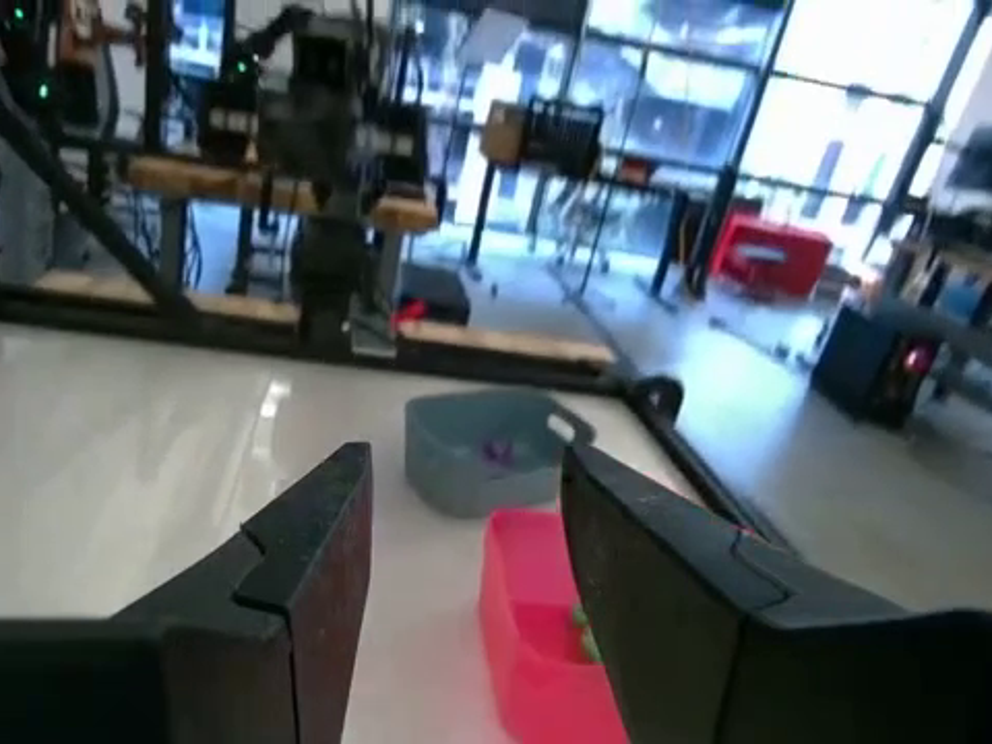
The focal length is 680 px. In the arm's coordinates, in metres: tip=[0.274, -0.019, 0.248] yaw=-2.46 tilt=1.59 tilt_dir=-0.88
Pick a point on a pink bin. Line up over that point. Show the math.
Pink bin: pixel (550, 689)
Going straight down, the gripper lands: below the picture
Error right in the picture ≈ 0.087 m
Error up in the picture ≈ 0.158 m
Picture right, in the arm's axes = (cos(yaw), sin(yaw)) = (cos(-2.46), sin(-2.46)) = (-0.777, -0.630)
Picture up, in the arm's axes = (-sin(yaw), cos(yaw)) = (0.630, -0.777)
Move = error right × picture right + error up × picture up = 0.087 × (-0.777, -0.630) + 0.158 × (0.630, -0.777) = (0.032, -0.178) m
Target = tip + move = (0.274, -0.019) + (0.032, -0.178) = (0.306, -0.197) m
Distance to move = √(0.032² + (-0.178)²) = 0.181 m
Lined up before the move (within 0.02 m)? 0.181 ≥ 0.02, so no
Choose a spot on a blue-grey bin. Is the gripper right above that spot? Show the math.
Blue-grey bin: pixel (461, 463)
Going straight down, the gripper lands: below the picture
Error right in the picture ≈ 0.051 m
Error up in the picture ≈ 0.363 m
Picture right, in the arm's axes = (cos(yaw), sin(yaw)) = (cos(-2.46), sin(-2.46)) = (-0.777, -0.630)
Picture up, in the arm's axes = (-sin(yaw), cos(yaw)) = (0.630, -0.777)
Move = error right × picture right + error up × picture up = 0.051 × (-0.777, -0.630) + 0.363 × (0.630, -0.777) = (0.189, -0.314) m
Target = tip + move = (0.274, -0.019) + (0.189, -0.314) = (0.463, -0.333) m
Distance to move = √(0.189² + (-0.314)²) = 0.366 m
Lined up (within 0.02 m)? 0.366 ≥ 0.02, so no
